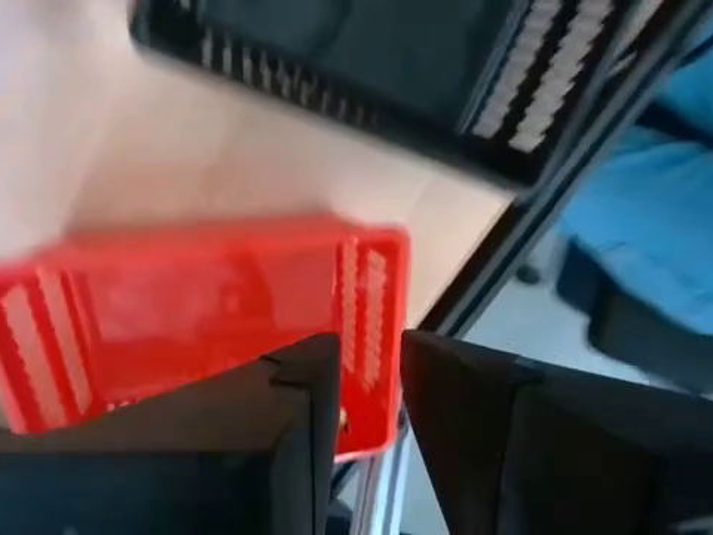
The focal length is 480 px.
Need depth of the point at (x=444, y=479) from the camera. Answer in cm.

8.4 centimetres or so.

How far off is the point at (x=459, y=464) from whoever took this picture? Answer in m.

0.077 metres, roughly.

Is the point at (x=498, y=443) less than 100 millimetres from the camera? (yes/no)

yes

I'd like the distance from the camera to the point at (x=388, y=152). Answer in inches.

10.9 inches from the camera.

